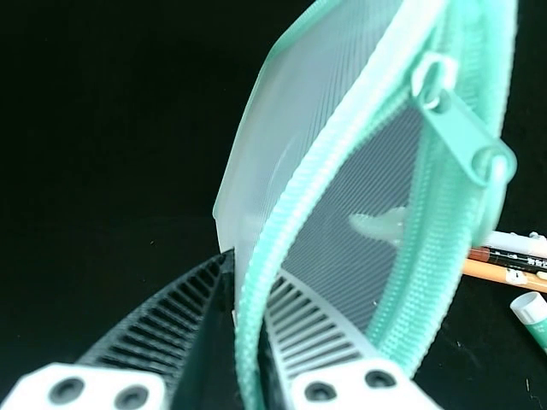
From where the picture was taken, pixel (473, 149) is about 91 mm away.
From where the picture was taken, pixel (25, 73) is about 271 mm away.
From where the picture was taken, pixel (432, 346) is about 258 mm away.
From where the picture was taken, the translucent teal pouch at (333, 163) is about 86 mm away.
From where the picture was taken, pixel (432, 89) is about 93 mm away.
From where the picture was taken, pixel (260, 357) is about 103 mm away.
